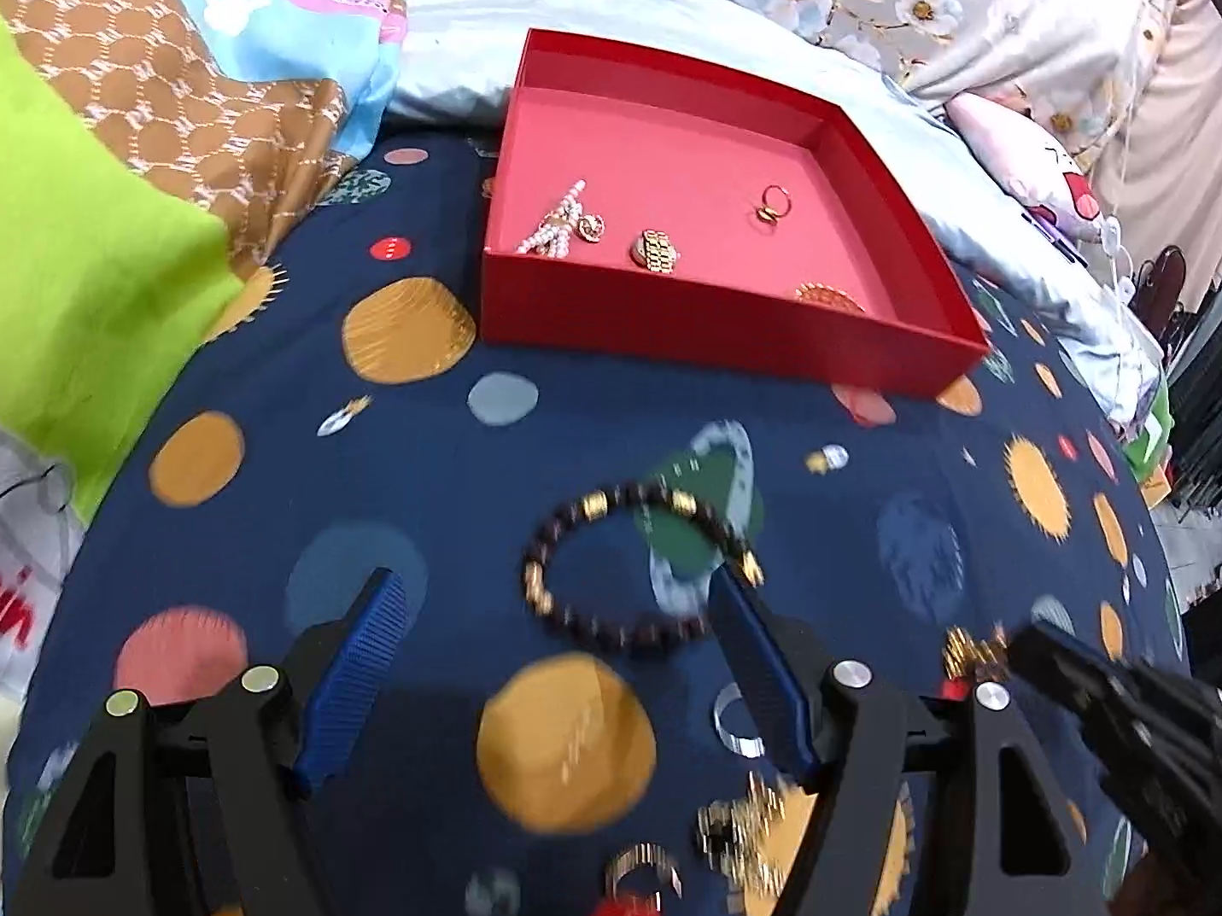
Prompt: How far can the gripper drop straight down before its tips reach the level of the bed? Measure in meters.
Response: 0.017 metres

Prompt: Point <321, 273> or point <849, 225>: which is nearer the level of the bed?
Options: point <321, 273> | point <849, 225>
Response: point <321, 273>

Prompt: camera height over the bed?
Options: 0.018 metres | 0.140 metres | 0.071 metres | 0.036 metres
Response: 0.140 metres

